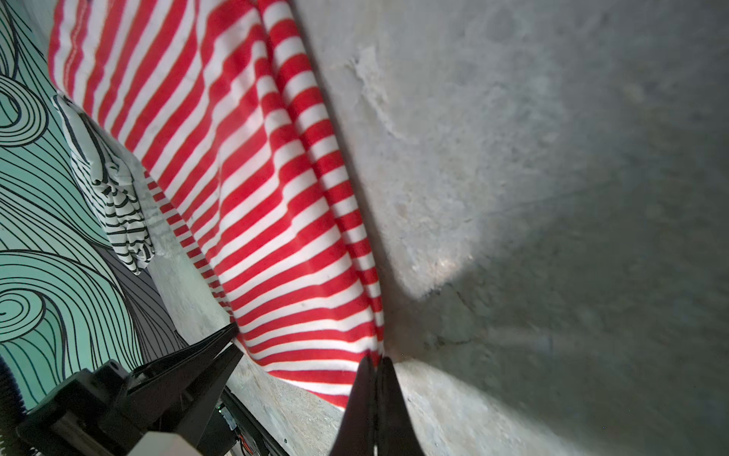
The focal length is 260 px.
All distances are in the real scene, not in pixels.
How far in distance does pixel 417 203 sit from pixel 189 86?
0.348 ft

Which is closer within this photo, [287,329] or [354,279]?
[354,279]

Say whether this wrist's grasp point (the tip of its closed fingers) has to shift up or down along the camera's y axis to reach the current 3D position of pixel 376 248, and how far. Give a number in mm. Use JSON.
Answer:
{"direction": "up", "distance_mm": 43}

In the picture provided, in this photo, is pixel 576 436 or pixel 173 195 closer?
pixel 576 436

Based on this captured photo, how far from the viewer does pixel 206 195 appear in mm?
138

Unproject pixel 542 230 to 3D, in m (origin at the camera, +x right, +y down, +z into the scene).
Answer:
(0.039, 0.001, 0.058)

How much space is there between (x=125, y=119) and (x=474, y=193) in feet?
0.657

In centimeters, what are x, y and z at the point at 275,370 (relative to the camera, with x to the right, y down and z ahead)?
(-6.0, 8.8, 16.7)

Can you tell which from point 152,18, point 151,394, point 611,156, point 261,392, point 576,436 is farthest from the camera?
point 261,392

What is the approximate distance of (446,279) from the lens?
0.251 ft

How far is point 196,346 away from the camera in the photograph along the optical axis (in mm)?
198

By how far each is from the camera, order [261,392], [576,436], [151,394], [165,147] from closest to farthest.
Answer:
[576,436]
[165,147]
[151,394]
[261,392]

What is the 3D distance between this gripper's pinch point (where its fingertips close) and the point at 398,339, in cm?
1.5

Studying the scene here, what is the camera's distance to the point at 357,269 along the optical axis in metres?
0.092

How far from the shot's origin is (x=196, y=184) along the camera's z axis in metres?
0.139

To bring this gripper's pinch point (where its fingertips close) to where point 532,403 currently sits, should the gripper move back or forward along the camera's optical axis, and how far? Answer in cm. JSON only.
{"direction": "back", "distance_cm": 2.3}

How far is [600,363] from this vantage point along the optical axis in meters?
0.059

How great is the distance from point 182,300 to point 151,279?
26.6 cm

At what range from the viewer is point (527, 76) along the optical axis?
0.167ft

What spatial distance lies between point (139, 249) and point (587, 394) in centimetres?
51.3

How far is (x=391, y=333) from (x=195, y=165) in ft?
0.403

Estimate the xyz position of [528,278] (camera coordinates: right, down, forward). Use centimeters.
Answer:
(3.9, 1.2, 6.2)

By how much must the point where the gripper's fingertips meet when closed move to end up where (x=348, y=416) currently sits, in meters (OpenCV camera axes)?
(-0.006, -0.004, -0.028)

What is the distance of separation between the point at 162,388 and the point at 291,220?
0.541ft

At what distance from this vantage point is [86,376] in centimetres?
15.7

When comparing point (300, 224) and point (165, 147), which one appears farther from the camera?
point (165, 147)

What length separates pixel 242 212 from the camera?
0.117 meters
